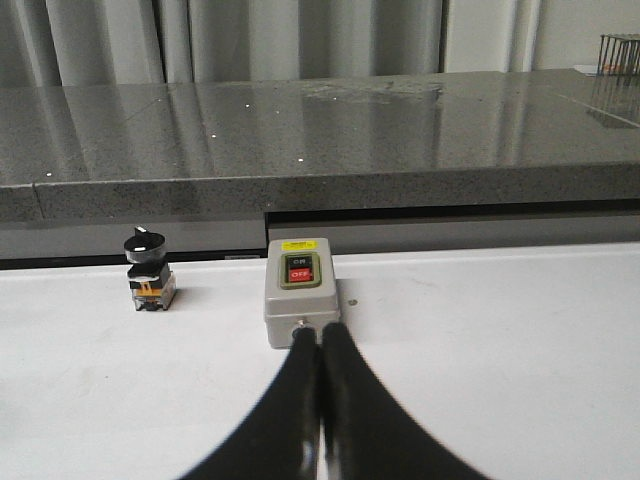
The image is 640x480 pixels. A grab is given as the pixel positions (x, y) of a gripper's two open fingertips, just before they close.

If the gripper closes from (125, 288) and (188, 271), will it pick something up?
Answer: No

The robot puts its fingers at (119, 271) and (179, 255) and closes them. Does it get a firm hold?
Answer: Yes

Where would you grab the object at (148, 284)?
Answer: [[115, 268], [181, 255]]

